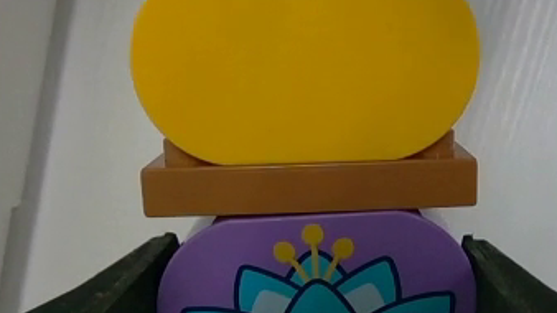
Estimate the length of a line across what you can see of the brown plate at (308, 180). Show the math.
Actual size ≈ 6.4 cm
Opposite edges: (140, 180), (476, 170)
Apparent size = sqrt((476 - 140)^2 + (180 - 170)^2) = 336 px
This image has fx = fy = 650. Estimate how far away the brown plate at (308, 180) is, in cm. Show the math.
Distance from the camera = focal length * actual size / apparent size = 650 * 6.4 / 336 = 12.4 cm
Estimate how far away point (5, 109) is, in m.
0.235
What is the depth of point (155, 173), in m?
0.121
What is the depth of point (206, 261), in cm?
12.5
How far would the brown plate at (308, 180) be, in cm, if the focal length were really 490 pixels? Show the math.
Distance from the camera = focal length * actual size / apparent size = 490 * 6.4 / 336 = 9.3 cm
